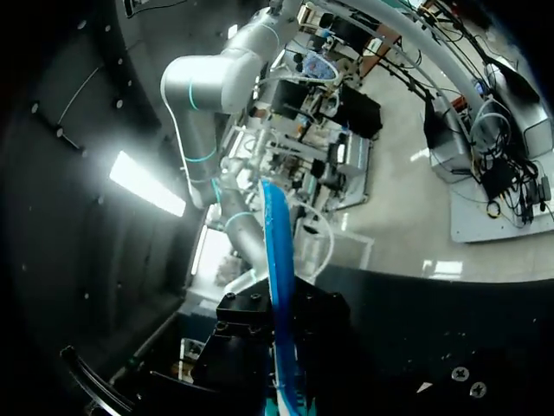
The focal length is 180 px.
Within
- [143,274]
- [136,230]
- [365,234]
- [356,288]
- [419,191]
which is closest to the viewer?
[356,288]

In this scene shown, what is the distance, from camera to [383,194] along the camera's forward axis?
1411mm

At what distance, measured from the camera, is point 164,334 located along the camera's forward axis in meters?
2.90

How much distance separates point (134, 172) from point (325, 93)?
8.201 feet

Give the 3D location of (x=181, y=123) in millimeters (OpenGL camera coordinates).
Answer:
(-211, 187, -310)

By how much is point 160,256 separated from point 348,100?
183.31 inches

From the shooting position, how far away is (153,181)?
207.8 centimetres

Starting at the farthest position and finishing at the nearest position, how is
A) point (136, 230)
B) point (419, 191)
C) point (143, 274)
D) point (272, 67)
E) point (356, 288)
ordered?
point (272, 67) > point (143, 274) > point (136, 230) > point (419, 191) > point (356, 288)

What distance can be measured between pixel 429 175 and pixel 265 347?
1.35m

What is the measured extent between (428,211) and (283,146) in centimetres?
161.3

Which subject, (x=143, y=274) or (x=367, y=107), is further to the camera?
(x=143, y=274)

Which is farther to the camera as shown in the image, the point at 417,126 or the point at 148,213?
the point at 148,213

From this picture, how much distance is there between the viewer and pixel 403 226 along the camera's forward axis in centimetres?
108.1

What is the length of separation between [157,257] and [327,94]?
4.51 m

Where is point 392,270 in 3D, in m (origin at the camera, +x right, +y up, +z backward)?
(0.768, -0.403, -1.058)

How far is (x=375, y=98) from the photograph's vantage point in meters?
1.85

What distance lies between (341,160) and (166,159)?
9.327 ft

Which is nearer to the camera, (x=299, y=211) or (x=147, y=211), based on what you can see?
(x=299, y=211)

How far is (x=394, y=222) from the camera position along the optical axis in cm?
119.8

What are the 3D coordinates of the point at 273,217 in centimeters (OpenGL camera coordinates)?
(-0.4, -0.2, -9.3)

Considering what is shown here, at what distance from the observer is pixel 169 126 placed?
7.496 ft

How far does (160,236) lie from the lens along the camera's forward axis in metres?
3.40

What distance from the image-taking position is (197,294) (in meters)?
4.17
